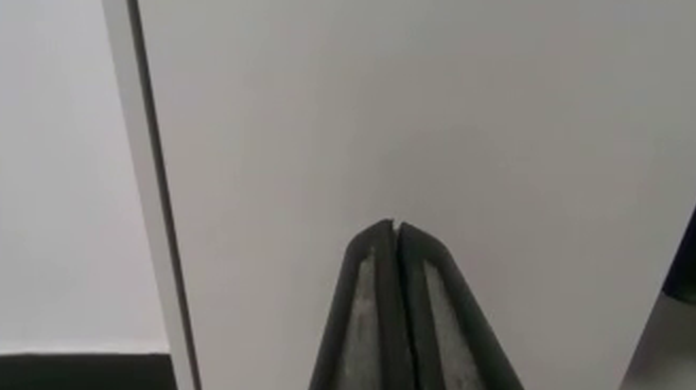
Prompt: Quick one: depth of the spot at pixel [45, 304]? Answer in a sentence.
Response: The spot at pixel [45, 304] lies at roughly 63.6cm from the camera.

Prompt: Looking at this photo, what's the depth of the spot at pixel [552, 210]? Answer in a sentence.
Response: Seen from the camera, the spot at pixel [552, 210] lies at a depth of 29.1cm.

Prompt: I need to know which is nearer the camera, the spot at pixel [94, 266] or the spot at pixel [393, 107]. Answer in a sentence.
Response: Of the spot at pixel [94, 266] and the spot at pixel [393, 107], the shallower in depth is the spot at pixel [393, 107].

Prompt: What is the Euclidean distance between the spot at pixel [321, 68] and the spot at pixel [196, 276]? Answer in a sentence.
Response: The spot at pixel [321, 68] and the spot at pixel [196, 276] are 9.8cm apart.

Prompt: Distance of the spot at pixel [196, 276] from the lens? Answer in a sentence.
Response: From the viewpoint of this photo, the spot at pixel [196, 276] is 28.1cm away.

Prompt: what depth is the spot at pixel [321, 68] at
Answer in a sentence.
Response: The distance from the camera to the spot at pixel [321, 68] is 24.7cm.

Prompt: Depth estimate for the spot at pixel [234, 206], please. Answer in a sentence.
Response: In this image, the depth of the spot at pixel [234, 206] is roughly 26.9cm.

